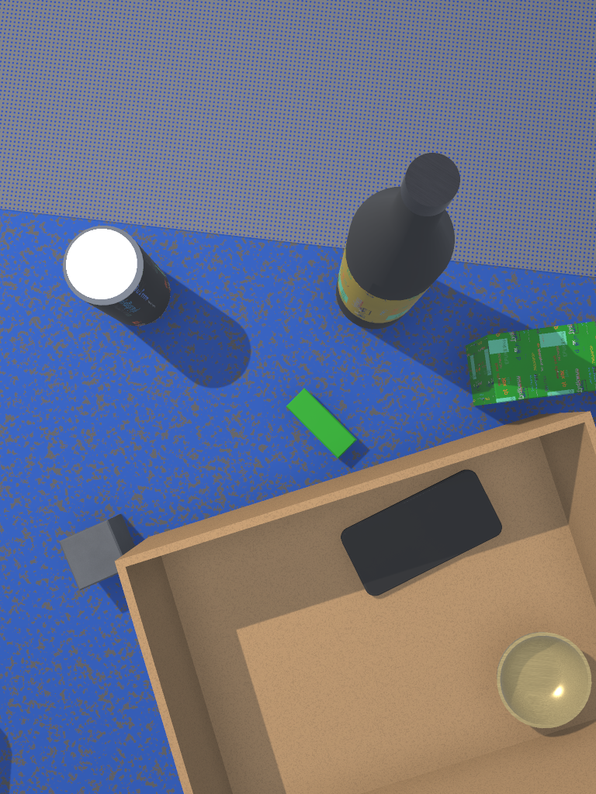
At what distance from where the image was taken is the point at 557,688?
64.1 centimetres

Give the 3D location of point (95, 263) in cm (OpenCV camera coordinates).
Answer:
(-16.4, -10.9, 54.8)

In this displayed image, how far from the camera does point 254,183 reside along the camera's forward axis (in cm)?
162.6

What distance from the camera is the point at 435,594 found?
0.652 meters

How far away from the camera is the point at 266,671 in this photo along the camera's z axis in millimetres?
650

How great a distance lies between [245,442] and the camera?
663mm

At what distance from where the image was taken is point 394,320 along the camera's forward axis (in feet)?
2.084

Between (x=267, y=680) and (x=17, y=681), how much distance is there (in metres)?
0.242

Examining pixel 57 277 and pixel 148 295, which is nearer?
pixel 148 295

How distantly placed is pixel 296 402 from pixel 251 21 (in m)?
1.364

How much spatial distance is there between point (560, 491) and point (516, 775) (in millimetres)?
256

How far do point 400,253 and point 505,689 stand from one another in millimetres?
434

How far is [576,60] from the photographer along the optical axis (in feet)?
5.362

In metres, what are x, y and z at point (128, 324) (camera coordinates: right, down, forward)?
(-0.165, -0.071, 0.658)

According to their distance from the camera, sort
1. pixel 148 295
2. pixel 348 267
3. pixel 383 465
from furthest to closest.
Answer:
pixel 383 465 > pixel 148 295 > pixel 348 267

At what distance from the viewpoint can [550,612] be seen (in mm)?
650

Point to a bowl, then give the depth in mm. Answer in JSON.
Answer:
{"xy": [543, 679], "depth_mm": 644}

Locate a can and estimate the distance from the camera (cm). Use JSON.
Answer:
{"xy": [116, 276], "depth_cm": 54.8}

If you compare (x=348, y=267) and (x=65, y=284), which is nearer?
(x=348, y=267)
